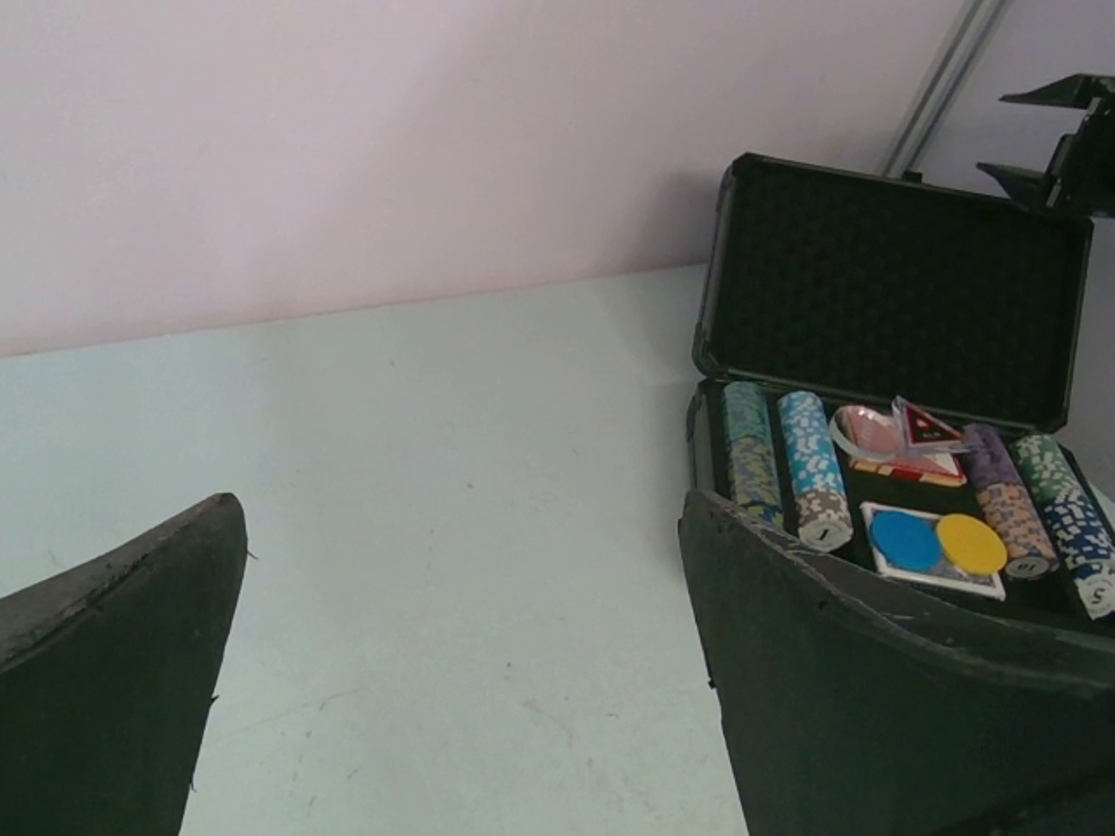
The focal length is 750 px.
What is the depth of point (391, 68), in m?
0.607
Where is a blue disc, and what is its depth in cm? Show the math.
Location: (903, 535)
Opposite edges: (870, 532), (939, 550)
Size in pixels = √((939 - 870)² + (550 - 532)²) = 71 px
Actual size ≈ 5.1 cm
Distance = focal length · actual size / size in pixels = 750 · 5.1 / 71 = 53.9 cm
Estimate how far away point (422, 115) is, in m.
0.645
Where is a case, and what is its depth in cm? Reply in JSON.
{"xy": [892, 286], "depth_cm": 67.3}
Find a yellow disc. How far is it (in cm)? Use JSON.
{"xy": [974, 549], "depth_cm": 55.1}
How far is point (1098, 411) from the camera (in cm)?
73.2
